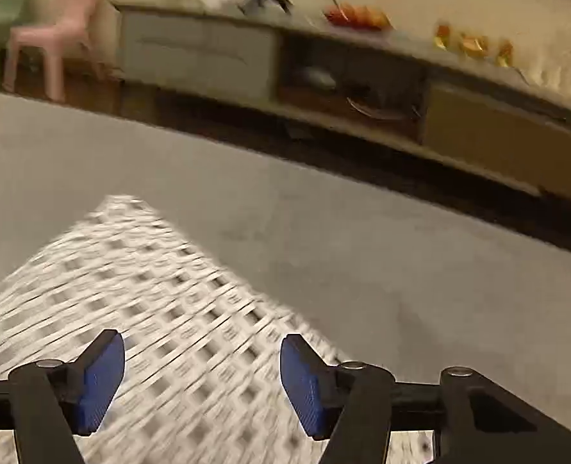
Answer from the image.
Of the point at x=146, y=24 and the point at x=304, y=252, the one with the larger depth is the point at x=146, y=24.
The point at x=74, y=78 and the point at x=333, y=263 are 2.06 m apart.
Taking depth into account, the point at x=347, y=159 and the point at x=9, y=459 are 1.56 m apart.
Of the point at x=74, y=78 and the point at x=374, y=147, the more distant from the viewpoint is the point at x=74, y=78.
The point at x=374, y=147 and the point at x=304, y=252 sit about 1.34 m from each other.
